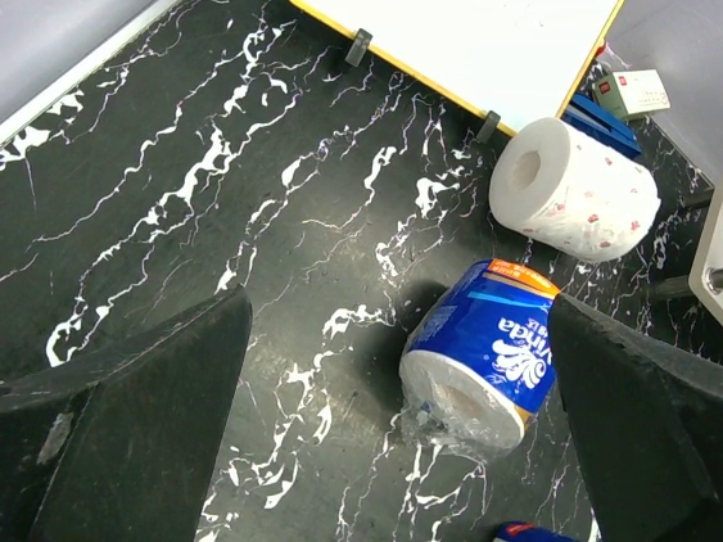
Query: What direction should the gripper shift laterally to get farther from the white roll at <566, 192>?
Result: left
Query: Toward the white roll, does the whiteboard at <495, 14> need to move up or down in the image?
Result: down
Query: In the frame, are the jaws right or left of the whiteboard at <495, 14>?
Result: left
